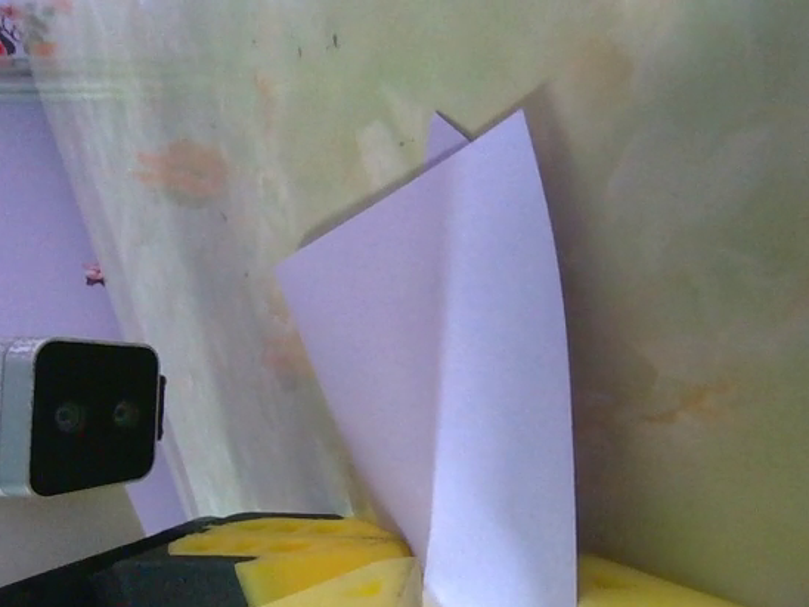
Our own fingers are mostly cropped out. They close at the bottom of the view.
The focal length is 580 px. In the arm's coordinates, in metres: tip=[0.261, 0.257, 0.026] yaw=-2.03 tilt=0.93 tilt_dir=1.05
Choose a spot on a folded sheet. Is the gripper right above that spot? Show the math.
Folded sheet: pixel (456, 399)
Spot straight below the gripper: (520, 560)
Offset right in the picture ≈ -0.019 m
Offset up in the picture ≈ 0.023 m
Picture right, in the arm's axes = (cos(yaw), sin(yaw)) = (cos(-2.03), sin(-2.03)) = (-0.443, -0.896)
Picture up, in the arm's axes = (-sin(yaw), cos(yaw)) = (0.896, -0.443)
Move = offset right × picture right + offset up × picture up = -0.019 × (-0.443, -0.896) + 0.023 × (0.896, -0.443) = (0.029, 0.007) m
Target = tip + move = (0.261, 0.257) + (0.029, 0.007) = (0.290, 0.264) m
Length of the move = √(0.029² + 0.007²) = 0.030 m
Lined up (within 0.02 m)? 0.030 ≥ 0.02, so no
